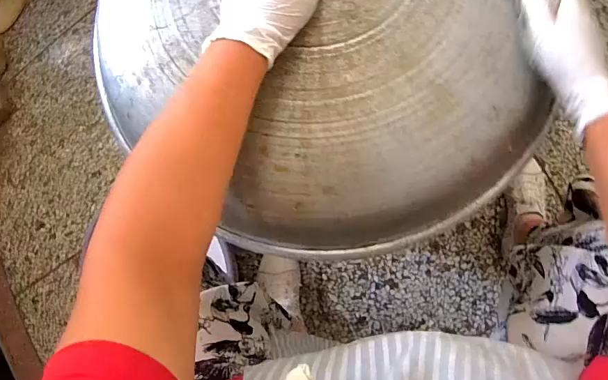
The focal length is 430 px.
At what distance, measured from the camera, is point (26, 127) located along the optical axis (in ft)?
3.428

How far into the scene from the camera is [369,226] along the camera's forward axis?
360 millimetres

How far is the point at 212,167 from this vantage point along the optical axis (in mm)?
276

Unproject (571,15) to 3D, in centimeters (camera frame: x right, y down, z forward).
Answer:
(23.0, -14.7, 29.5)

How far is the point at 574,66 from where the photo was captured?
0.280 m

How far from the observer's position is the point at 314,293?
0.875 m

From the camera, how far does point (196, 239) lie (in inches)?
10.64

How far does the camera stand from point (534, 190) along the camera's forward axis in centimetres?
75.1

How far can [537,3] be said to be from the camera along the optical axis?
30.4cm

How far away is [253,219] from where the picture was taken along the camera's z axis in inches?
14.90

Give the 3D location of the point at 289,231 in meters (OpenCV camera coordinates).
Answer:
(-0.013, 0.037, 0.375)

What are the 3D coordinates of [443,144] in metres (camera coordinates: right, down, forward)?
(0.112, -0.036, 0.333)
